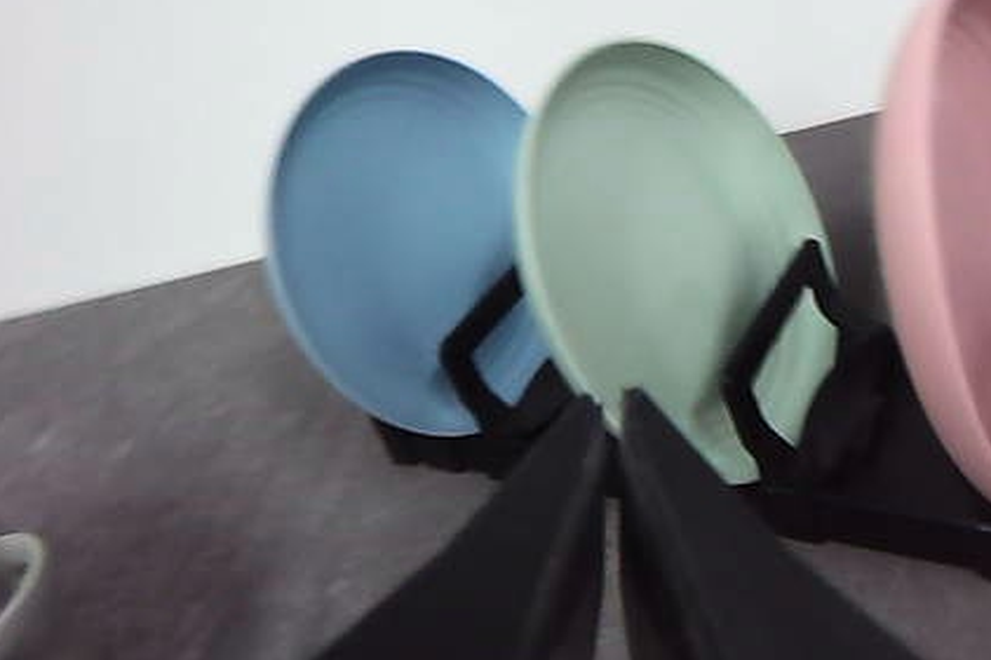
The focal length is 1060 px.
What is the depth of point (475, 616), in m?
0.078
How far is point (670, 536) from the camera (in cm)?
9.0
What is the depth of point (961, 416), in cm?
31.9
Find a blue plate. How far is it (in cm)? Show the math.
Position in the image: (390, 198)
Edge pixels: (355, 402), (426, 55)
Apparent span = √((426 - 355)² + (402 - 55)²) = 354 px
Actual span ≈ 18.7 cm
Distance from the camera = focal length · actual span / apparent span = 1060 · 18.7 / 354 = 56.0 cm
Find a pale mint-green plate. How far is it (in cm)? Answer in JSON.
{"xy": [663, 200], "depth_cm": 49.8}
